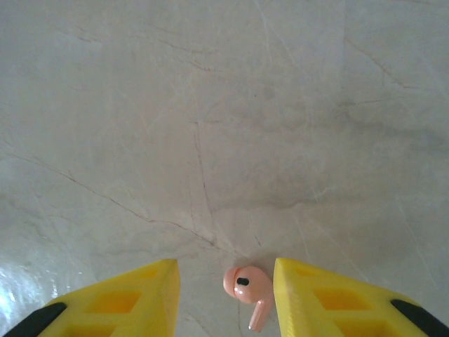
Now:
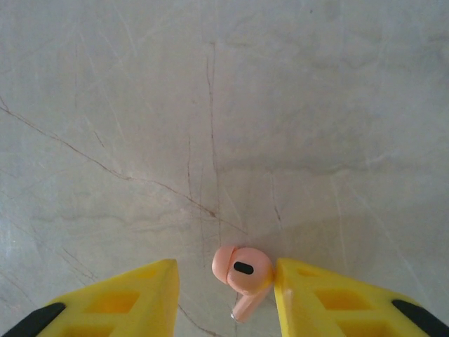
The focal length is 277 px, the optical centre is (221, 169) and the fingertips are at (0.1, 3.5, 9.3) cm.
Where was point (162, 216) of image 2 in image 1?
[177, 248]
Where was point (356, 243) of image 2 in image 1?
[320, 261]
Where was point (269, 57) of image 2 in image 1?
[233, 128]
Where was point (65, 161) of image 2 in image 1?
[110, 211]
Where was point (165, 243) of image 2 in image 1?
[182, 268]
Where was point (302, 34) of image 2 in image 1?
[253, 111]
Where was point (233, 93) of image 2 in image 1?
[214, 155]
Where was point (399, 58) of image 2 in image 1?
[320, 119]
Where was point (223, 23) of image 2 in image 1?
[201, 109]
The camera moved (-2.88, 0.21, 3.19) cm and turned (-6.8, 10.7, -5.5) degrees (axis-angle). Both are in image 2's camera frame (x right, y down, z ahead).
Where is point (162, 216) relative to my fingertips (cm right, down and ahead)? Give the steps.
Match in image 1: (177, 248)
Lens distortion: small
Corrected for the turn = (177, 248) rotated by (6.8, -10.7, 5.5) degrees = (117, 209)
Disparity in x = 117 - 162 = -45 px
Pixels from centre = 117 - 221 = -104 px
Depth = (focal length · move right - pixels from centre · move ahead) / disparity = (277 · (-2.88) - (-104) · 3.19) / (-45) = (-797.76 - (-331.76)) / (-45) = -466 / (-45) = 10.4 cm
Right of the camera = (x - centre x) · depth / focal length = (162 - 221) · 10.4 / 277 = -2.2 cm
Down from the camera = (y - centre y) · depth / focal length = (216 - 169) · 10.4 / 277 = 1.8 cm
From the fingertips = (right, down, depth) - fingertips = (-2.2, 1.8, 10.4) - (0.1, 3.5, 9.3) = (-2.3, -1.7, 1.1) cm
Would the fingertips close on that exact spot? no
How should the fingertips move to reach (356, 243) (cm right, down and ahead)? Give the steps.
Match in image 1: (320, 261)
Lens distortion: small
Corrected for the turn = (320, 261) rotated by (6.8, -10.7, 5.5) degrees = (256, 228)
Disparity in x = 256 - 356 = -100 px
Pixels from centre = 256 - 221 = 35 px
Depth = (focal length · move right - pixels from centre · move ahead) / disparity = (277 · (-2.88) - 35 · 3.19) / (-100) = (-797.76 - 111.65) / (-100) = -909.41 / (-100) = 9.1 cm
Right of the camera = (x - centre x) · depth / focal length = (356 - 221) · 9.1 / 277 = 4.4 cm
Down from the camera = (y - centre y) · depth / focal length = (243 - 169) · 9.1 / 277 = 2.4 cm
From the fingertips = (right, down, depth) - fingertips = (4.4, 2.4, 9.1) - (0.1, 3.5, 9.3) = (4.3, -1.1, -0.2) cm
Would the fingertips close on that exact spot? maybe
